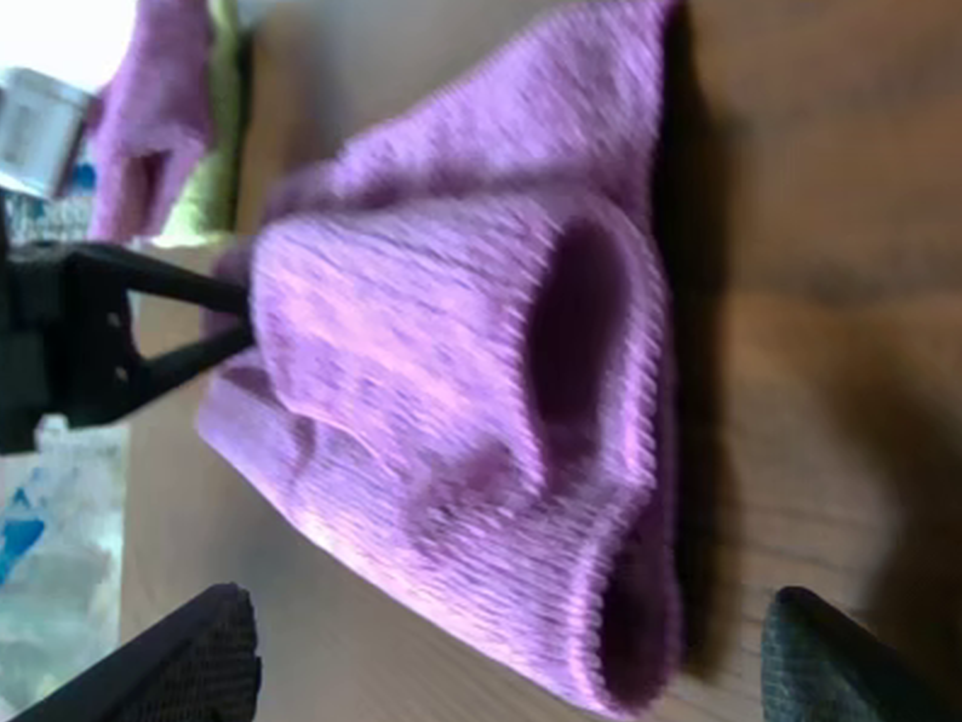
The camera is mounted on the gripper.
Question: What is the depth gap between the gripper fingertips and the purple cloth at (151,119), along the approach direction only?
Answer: Close to 364 millimetres.

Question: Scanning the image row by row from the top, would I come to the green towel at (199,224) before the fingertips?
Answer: Yes.

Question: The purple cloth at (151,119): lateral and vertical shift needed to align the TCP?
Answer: Adjust 192 millimetres left and 13 millimetres up.

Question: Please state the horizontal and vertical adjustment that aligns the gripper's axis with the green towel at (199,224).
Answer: The gripper should go 176 millimetres left and 46 millimetres down.

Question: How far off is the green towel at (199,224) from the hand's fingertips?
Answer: 411 millimetres from the fingertips.

